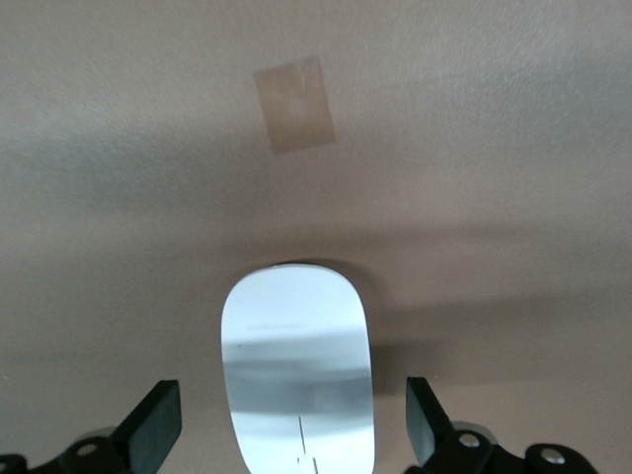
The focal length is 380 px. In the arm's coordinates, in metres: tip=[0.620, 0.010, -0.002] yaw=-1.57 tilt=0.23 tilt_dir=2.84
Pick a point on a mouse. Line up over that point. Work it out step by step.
Mouse: at (294, 333)
Spot straight below the gripper: (295, 385)
Gap right in the picture ~ 0.001 m
Gap up in the picture ~ 0.025 m
Picture right, in the arm's axes = (cos(yaw), sin(yaw)) = (cos(-1.57), sin(-1.57)) = (0.001, -1.000)
Picture up, in the arm's axes = (-sin(yaw), cos(yaw)) = (1.000, 0.001)
Move = gap right * picture right + gap up * picture up = 0.001 * (0.001, -1.000) + 0.025 * (1.000, 0.001) = (0.025, -0.001) m
Target = tip + move = (0.620, 0.010) + (0.025, -0.001) = (0.645, 0.009) m
Distance to move = sqrt(0.025**2 + (-0.001)**2) = 0.025 m
Lined up before the move (within 0.02 m)? 0.025 >= 0.02, so no
